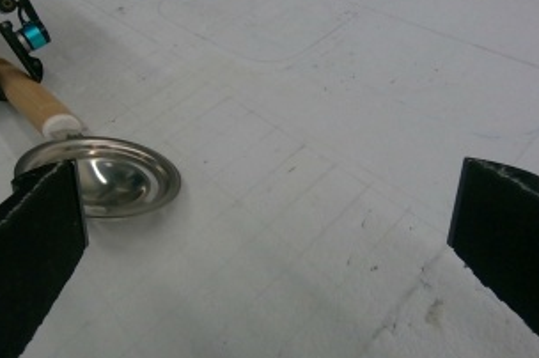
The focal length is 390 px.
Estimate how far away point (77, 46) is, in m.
0.293
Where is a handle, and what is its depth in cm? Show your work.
Location: (46, 112)
Edge pixels: (18, 110), (42, 86)
Size in pixels = √((42 - 18)² + (110 - 86)²) = 34 px
Real size ≈ 1.9 cm
Depth = focal length × real size / size in pixels = 390 × 1.9 / 34 = 21.8 cm
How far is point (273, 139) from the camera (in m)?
0.205
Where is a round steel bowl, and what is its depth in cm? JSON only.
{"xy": [130, 179], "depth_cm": 18.5}
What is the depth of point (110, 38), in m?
0.295
